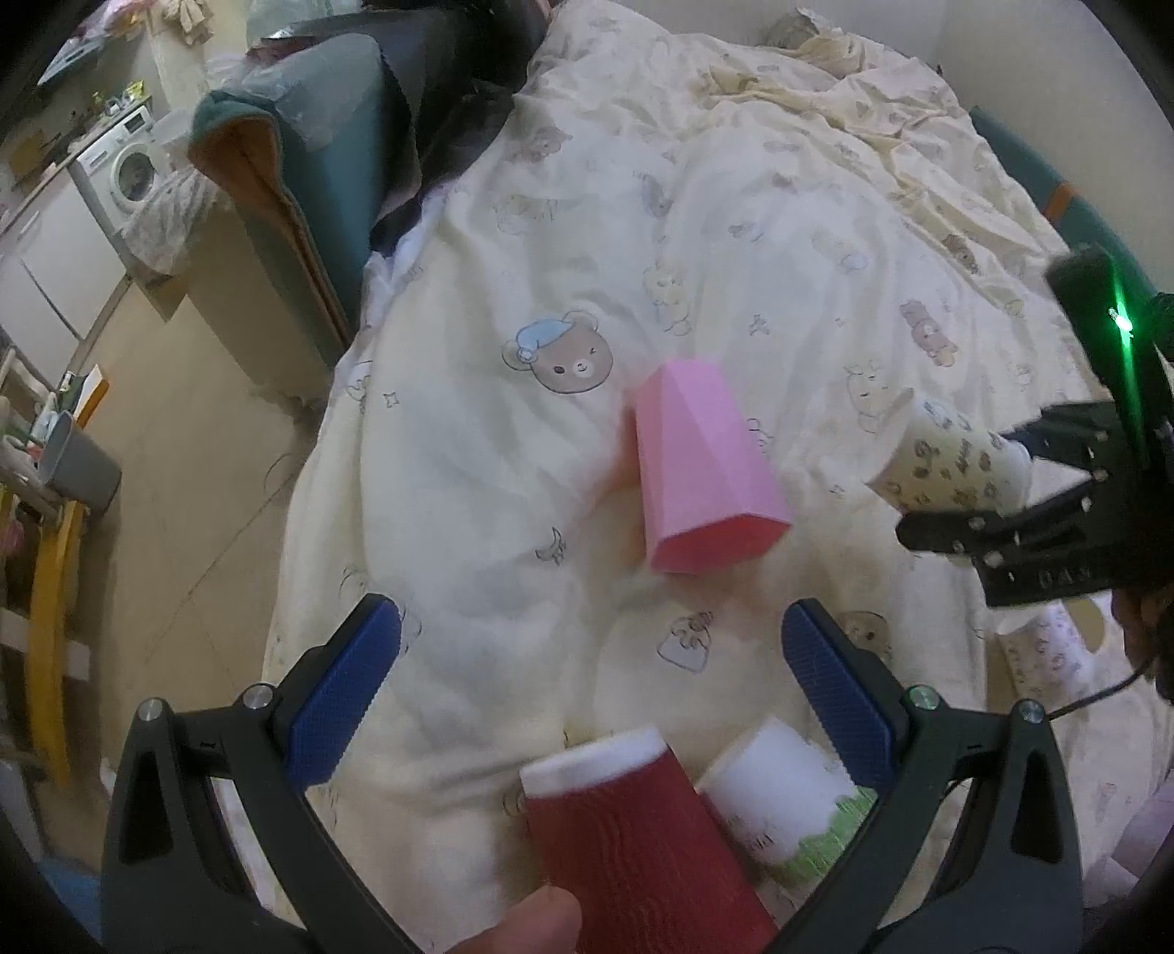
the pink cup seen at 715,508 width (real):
0.057 m
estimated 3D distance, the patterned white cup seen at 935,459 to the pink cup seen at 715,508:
0.099 m
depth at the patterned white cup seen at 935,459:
0.146 m
